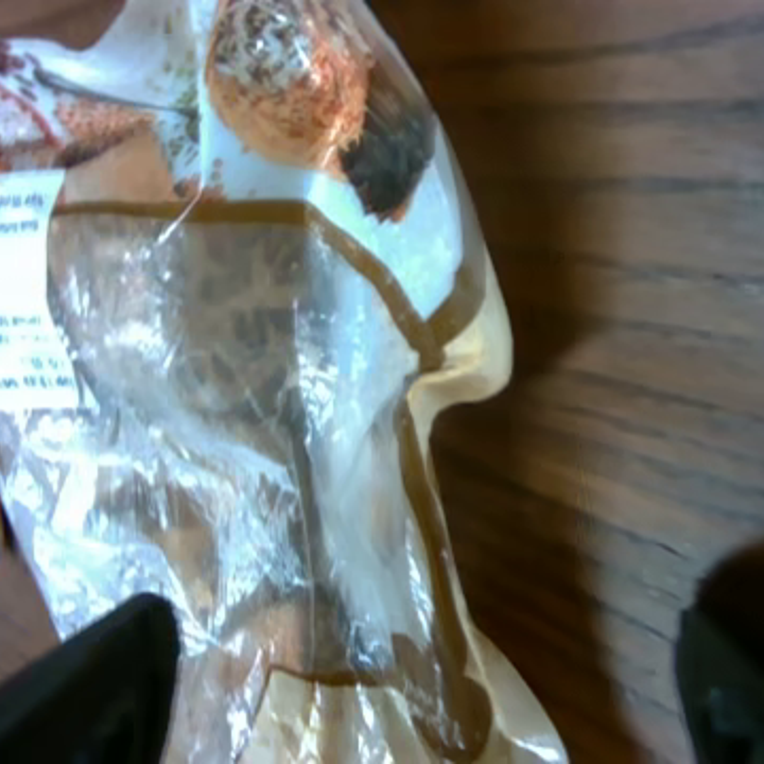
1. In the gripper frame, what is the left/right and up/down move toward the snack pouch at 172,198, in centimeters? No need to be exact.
left 4 centimeters, up 5 centimeters
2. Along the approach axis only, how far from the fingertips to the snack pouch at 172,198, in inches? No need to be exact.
about 1 inch
